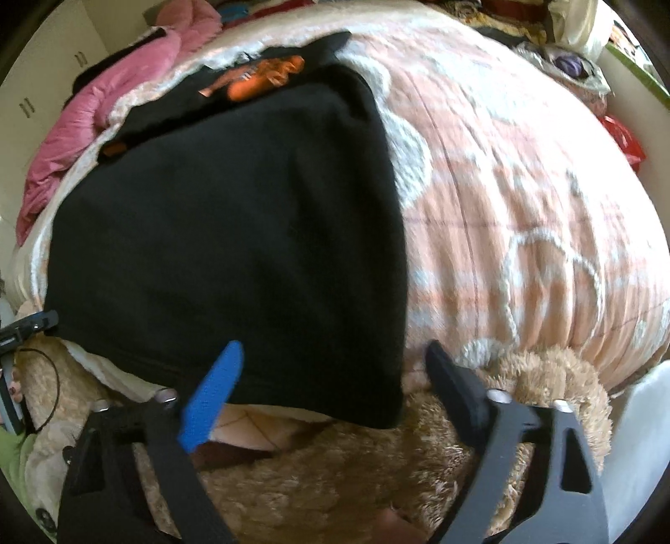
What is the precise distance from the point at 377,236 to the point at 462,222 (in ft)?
0.153

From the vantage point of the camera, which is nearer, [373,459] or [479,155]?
[373,459]

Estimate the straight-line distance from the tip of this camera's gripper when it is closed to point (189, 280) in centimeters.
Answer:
8.8

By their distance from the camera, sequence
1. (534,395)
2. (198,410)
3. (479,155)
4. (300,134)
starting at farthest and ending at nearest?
1. (300,134)
2. (479,155)
3. (534,395)
4. (198,410)

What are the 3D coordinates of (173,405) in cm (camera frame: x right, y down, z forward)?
(-5.1, 4.2, 6.3)

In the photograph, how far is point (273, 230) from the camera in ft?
0.421

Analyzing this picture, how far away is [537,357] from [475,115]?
0.564 feet

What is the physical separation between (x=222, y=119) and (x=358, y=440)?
26.5cm

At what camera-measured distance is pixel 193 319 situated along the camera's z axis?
12.5cm

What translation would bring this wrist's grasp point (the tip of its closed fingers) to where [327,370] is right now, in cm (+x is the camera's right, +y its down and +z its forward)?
(-0.4, 0.7, -1.9)

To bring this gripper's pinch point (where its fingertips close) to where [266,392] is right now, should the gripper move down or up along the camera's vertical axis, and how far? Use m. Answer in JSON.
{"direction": "down", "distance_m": 0.024}

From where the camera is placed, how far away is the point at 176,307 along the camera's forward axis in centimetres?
12.8

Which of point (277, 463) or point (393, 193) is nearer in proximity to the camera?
point (393, 193)

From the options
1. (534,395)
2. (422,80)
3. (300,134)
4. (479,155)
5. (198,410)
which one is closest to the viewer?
(198,410)

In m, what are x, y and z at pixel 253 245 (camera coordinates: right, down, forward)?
(-0.041, -0.015, 0.128)

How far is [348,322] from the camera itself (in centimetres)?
11.0

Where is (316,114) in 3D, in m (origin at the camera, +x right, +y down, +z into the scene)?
(-0.011, -0.111, 0.154)

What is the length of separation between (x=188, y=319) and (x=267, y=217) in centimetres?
7.2

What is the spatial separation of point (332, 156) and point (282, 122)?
0.060 metres

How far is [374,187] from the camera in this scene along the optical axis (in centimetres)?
12.0

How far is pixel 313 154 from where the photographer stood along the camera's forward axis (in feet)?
0.460

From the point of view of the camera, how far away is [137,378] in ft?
0.474

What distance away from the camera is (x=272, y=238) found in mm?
127

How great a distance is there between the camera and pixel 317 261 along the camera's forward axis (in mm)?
119

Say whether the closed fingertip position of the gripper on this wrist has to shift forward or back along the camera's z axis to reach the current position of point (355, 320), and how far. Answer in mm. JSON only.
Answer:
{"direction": "back", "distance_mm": 20}
